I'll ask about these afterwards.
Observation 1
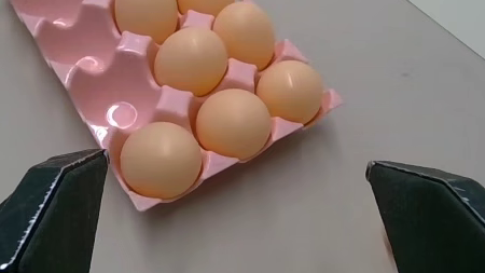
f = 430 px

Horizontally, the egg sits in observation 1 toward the left.
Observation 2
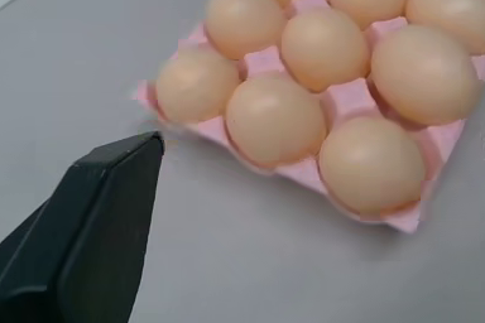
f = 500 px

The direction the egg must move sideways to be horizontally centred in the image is left.
